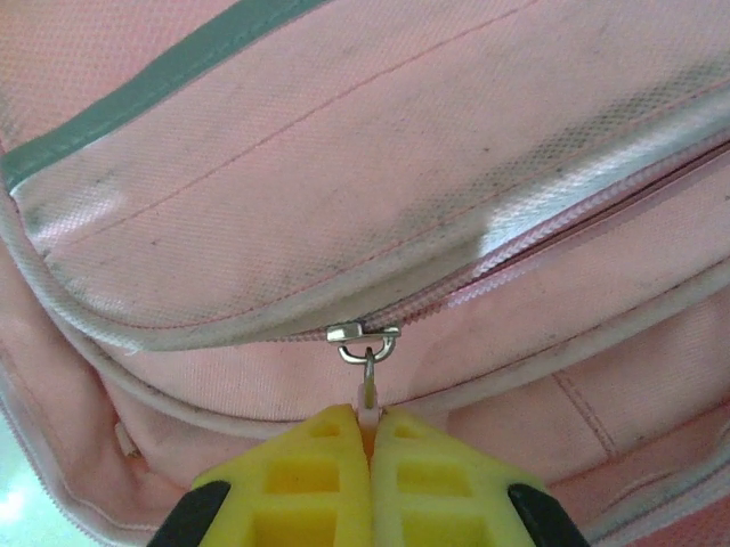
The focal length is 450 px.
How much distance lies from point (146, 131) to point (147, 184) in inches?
0.48

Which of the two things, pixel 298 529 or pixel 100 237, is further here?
pixel 100 237

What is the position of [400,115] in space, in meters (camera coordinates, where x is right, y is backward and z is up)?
(0.008, -0.089, 0.031)

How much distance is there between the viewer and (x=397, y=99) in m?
0.089

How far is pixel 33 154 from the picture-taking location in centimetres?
10.3

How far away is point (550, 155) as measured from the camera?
8.2 centimetres

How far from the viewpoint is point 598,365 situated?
0.405 feet

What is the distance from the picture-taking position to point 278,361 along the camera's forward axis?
0.123 meters

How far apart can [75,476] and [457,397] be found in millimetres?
108

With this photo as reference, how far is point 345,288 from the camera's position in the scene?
0.288 feet

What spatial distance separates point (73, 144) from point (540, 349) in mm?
125

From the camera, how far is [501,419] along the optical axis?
12.5 cm

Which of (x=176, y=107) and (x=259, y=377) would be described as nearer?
(x=176, y=107)

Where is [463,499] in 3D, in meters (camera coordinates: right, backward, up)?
(0.014, -0.060, -0.031)

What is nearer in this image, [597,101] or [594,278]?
[597,101]

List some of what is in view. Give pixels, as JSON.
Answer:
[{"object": "zip track", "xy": [548, 244]}]

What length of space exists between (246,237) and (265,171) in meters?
0.014

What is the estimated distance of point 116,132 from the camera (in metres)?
0.101
